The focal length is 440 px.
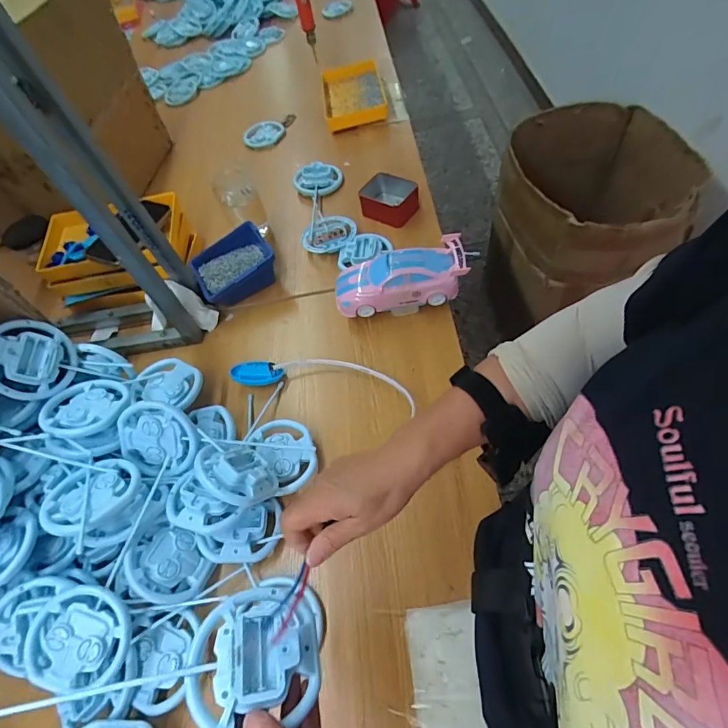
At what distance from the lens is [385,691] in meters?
0.45

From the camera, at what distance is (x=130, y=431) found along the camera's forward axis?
1.813ft

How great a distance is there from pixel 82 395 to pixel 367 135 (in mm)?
750

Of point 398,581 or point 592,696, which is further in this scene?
point 398,581

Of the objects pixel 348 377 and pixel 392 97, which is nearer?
pixel 348 377

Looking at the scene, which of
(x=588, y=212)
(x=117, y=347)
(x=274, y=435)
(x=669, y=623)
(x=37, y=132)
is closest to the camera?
(x=669, y=623)

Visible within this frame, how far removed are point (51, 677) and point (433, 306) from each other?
2.082 ft

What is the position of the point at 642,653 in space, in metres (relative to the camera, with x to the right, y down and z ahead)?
(0.102, 0.106, 0.159)

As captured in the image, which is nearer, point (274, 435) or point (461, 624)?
point (461, 624)

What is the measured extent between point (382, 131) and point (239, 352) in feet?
1.91

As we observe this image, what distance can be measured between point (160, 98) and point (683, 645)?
1437mm

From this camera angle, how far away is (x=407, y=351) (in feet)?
2.20

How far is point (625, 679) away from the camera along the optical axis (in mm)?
159

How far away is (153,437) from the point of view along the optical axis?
0.55 m

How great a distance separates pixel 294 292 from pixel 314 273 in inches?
2.06

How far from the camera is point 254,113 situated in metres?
1.21

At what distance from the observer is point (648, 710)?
5.91 inches

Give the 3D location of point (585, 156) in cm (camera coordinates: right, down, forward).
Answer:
(61.6, -57.8, 121.9)

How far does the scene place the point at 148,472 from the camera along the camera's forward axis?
0.56m

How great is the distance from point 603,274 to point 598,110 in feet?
1.46

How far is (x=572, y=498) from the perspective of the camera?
203 millimetres

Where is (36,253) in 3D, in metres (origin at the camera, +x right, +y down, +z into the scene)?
(-0.604, -0.204, 0.811)

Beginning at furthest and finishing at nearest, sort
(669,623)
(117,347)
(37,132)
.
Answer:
1. (117,347)
2. (37,132)
3. (669,623)
